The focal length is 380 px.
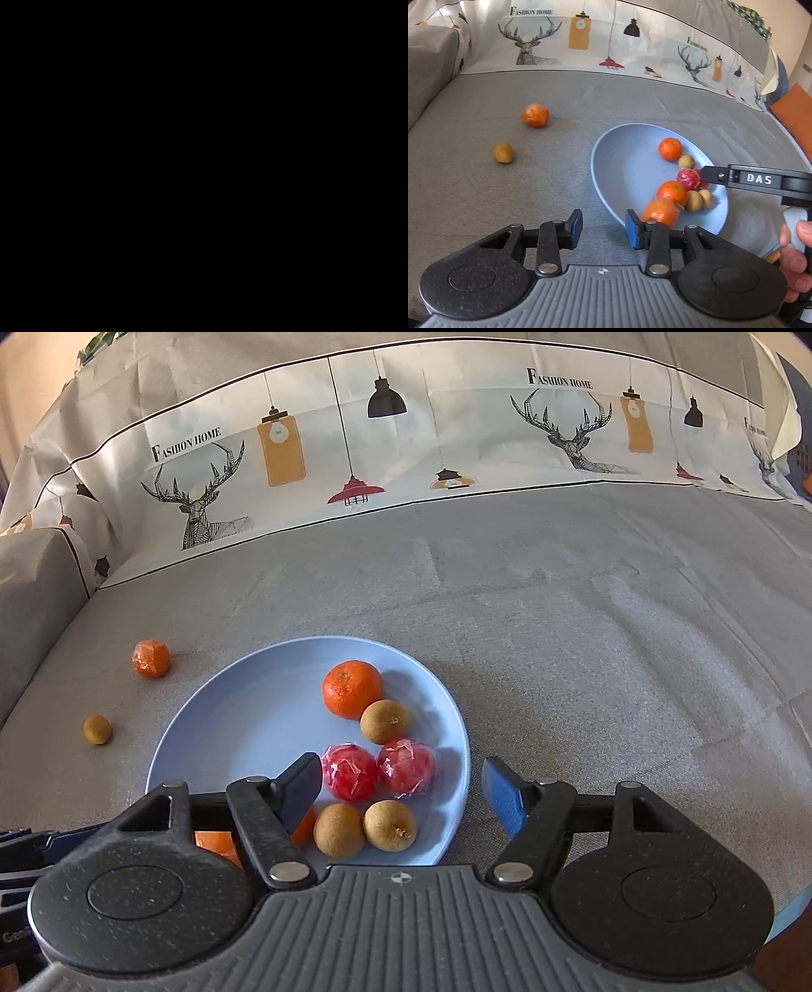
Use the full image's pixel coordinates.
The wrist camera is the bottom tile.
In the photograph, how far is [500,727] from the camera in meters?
0.224

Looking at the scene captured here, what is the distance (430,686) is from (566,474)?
17.88 inches

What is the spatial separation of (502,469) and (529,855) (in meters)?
0.549

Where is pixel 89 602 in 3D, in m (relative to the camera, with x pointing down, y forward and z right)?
(-0.107, 0.425, -0.478)

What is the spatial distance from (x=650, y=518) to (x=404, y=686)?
405 millimetres

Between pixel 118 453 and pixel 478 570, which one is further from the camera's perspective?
pixel 118 453

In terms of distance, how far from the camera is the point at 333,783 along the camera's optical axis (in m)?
0.182

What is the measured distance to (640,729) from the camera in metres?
0.204

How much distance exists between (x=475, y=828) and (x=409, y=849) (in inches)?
1.47

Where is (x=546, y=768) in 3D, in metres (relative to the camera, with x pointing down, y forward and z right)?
(0.054, 0.200, 0.081)

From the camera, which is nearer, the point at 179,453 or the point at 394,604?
the point at 394,604

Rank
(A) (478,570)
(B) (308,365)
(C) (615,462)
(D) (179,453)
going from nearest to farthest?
(A) (478,570) → (B) (308,365) → (D) (179,453) → (C) (615,462)

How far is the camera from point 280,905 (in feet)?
0.158

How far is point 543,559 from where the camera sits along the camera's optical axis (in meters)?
0.338

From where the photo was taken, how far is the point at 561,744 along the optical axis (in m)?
0.209

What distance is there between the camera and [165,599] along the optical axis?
1.292 feet

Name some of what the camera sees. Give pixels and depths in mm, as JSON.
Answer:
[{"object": "tangerine", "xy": [351, 696], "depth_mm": 223}, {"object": "blue plate", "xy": [244, 718], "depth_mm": 245}]

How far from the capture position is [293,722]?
0.793 feet
